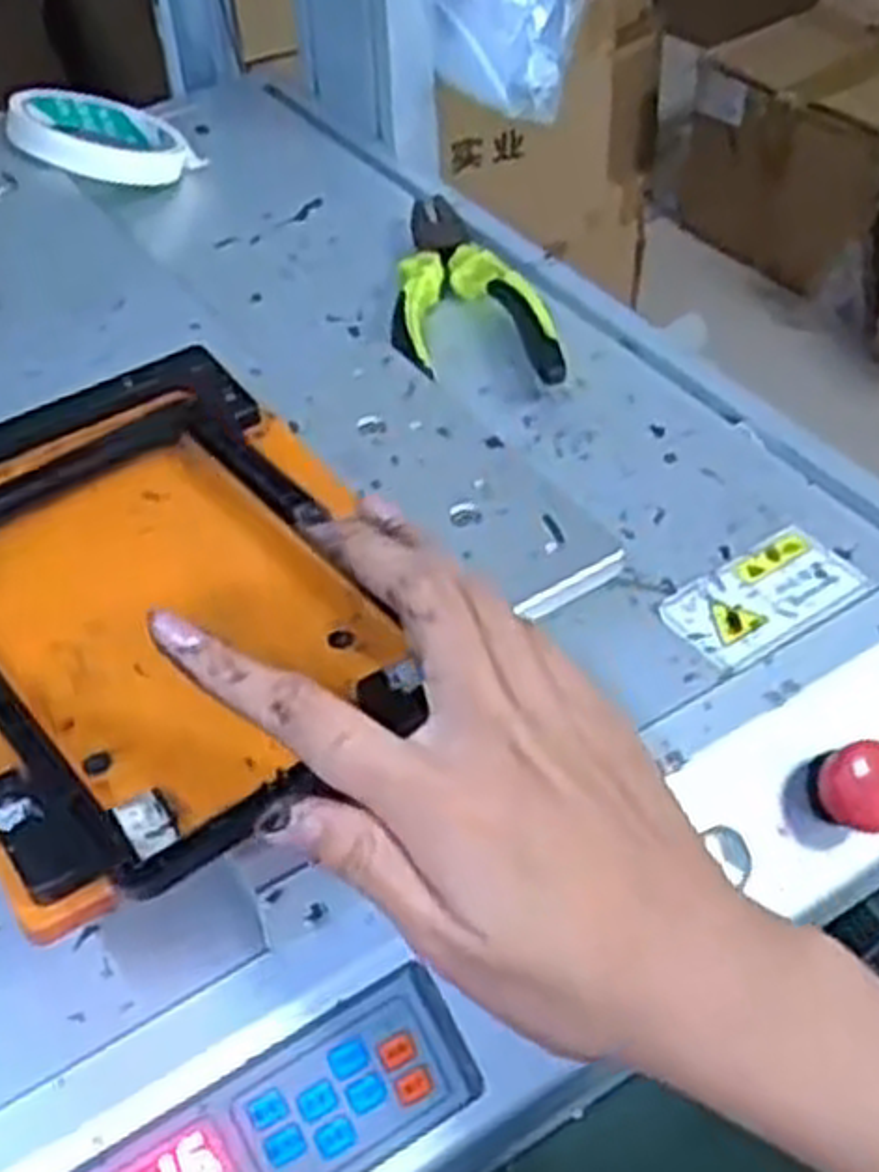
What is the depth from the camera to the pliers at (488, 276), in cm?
60.4
